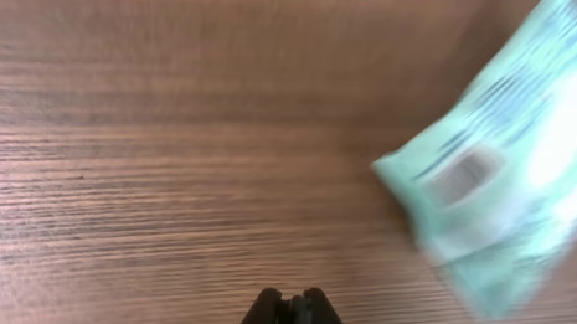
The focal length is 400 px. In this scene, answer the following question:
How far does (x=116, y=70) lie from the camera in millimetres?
154

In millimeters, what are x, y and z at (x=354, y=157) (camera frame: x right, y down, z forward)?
(27, -2, 166)

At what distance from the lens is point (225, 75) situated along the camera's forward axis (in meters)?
0.161

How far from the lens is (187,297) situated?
0.146 m

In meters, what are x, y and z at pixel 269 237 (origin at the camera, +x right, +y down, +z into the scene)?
(-0.007, 0.029, 0.155)

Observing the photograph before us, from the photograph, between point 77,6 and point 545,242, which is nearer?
point 77,6

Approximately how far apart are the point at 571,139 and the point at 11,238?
0.236 metres

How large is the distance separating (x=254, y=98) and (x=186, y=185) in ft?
0.142

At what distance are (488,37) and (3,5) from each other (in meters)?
0.202

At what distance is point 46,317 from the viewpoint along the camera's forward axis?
137 mm

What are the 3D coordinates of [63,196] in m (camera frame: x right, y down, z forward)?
(-0.080, 0.012, 0.144)

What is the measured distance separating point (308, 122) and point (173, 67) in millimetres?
57

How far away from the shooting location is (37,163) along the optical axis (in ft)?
0.473

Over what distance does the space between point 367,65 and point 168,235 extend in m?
0.107

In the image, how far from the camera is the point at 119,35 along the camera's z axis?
15.6 centimetres

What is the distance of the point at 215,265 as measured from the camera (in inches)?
5.89

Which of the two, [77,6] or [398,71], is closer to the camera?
[77,6]

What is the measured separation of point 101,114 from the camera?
151 mm

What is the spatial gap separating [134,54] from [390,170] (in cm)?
11.2

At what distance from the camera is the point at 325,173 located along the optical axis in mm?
162

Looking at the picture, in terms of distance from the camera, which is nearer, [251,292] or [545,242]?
[251,292]
